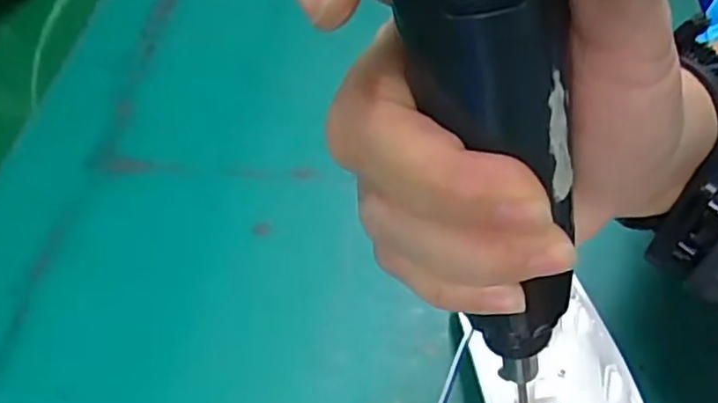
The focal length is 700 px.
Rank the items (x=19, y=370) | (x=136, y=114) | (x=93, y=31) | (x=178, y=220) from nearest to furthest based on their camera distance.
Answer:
(x=19, y=370), (x=178, y=220), (x=136, y=114), (x=93, y=31)

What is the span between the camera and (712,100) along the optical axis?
211mm

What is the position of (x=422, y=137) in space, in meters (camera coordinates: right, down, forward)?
(0.013, -0.012, 0.138)

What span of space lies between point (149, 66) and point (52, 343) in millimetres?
185

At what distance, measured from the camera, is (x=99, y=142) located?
1.276ft

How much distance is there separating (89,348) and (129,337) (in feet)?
0.053

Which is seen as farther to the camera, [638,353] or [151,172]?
[151,172]

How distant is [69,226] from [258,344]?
119 mm

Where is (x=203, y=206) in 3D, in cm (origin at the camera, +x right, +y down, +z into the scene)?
(-7.5, 0.4, 35.9)

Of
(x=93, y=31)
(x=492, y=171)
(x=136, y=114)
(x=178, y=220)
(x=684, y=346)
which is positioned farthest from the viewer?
(x=93, y=31)

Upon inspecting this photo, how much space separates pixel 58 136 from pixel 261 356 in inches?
7.07

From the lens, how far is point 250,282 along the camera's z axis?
325mm

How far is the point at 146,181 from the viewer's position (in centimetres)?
37.1

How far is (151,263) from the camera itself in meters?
0.337

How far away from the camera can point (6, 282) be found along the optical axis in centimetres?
33.5

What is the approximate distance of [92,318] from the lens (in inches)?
12.50

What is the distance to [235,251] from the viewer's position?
1.107 ft

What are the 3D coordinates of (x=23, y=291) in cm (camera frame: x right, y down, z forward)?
(-14.8, 4.2, 33.0)

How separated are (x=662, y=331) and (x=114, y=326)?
23.5 centimetres

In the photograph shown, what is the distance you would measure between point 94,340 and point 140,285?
3.2cm

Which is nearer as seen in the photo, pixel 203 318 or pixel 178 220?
pixel 203 318

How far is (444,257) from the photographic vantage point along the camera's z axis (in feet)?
0.489

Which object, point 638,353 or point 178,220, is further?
point 178,220
